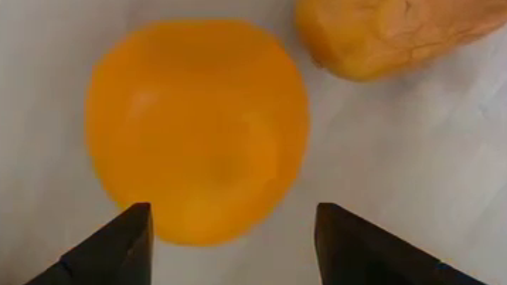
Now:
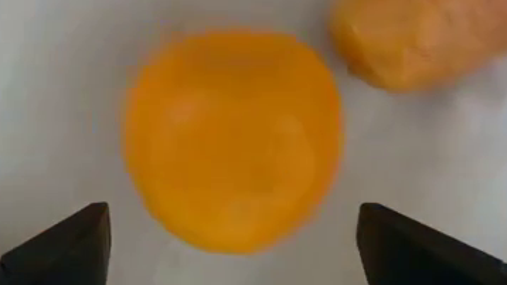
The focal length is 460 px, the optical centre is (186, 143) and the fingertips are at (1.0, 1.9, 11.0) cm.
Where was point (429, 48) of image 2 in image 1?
[392, 37]
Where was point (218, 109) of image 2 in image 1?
[180, 101]
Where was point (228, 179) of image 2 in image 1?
[191, 171]
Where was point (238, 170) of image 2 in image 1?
[201, 162]
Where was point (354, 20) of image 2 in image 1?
[318, 9]
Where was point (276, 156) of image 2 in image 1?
[238, 147]
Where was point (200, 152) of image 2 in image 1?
[161, 145]
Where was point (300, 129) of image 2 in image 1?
[264, 118]
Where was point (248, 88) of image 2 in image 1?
[210, 78]
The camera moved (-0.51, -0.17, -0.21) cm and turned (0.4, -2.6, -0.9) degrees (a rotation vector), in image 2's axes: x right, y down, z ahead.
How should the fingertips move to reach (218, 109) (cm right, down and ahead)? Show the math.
Same point in image 1: (180, 101)
Lens distortion: small
With the camera's turn undone = (180, 101) rotated by (-0.4, 2.6, 0.9) degrees = (202, 104)
Shift in x = 202 − 218 = -16 px
Pixels from centre = 202 − 186 = 16 px
Depth = (focal length × move right − pixels from centre × move ahead) ÷ shift = (460 × (-0.51) − 16 × (-0.21)) ÷ (-16) = (-234.6 − (-3.36)) ÷ (-16) = -231.24 ÷ (-16) = 14.5 cm
Right of the camera = (x − centre x) × depth ÷ focal length = (218 − 186) × 14.5 ÷ 460 = 1.0 cm
Down from the camera = (y − centre y) × depth ÷ focal length = (109 − 143) × 14.5 ÷ 460 = -1.1 cm
From the fingertips = (right, down, depth) − fingertips = (1.0, -1.1, 14.5) − (1.0, 1.9, 11.0) = (0.0, -3.0, 3.5) cm
Would the fingertips close on that exact spot? no
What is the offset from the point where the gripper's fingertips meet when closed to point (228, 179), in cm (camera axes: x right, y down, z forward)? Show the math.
Same point in image 1: (191, 171)
Lens distortion: small
With the camera's turn undone = (191, 171) rotated by (-0.4, 2.6, 0.9) degrees = (211, 175)
Shift in x = 211 − 228 = -17 px
Pixels from centre = 211 − 186 = 25 px
Depth = (focal length × move right − pixels from centre × move ahead) ÷ shift = (460 × (-0.51) − 25 × (-0.21)) ÷ (-17) = (-234.6 − (-5.25)) ÷ (-17) = -229.35 ÷ (-17) = 13.5 cm
Right of the camera = (x − centre x) × depth ÷ focal length = (228 − 186) × 13.5 ÷ 460 = 1.2 cm
Down from the camera = (y − centre y) × depth ÷ focal length = (179 − 143) × 13.5 ÷ 460 = 1.1 cm
From the fingertips = (right, down, depth) − fingertips = (1.2, 1.1, 13.5) − (1.0, 1.9, 11.0) = (0.2, -0.8, 2.5) cm
Would the fingertips close on that exact spot? no
